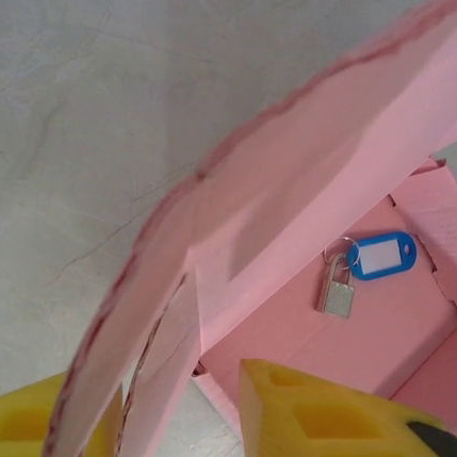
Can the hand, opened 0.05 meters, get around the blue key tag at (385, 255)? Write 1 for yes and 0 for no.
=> 1
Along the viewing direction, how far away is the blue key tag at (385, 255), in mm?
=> 227 millimeters
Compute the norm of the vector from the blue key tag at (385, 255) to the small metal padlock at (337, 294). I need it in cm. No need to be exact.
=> 4 centimeters
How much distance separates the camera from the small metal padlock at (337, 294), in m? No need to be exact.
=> 0.22 meters
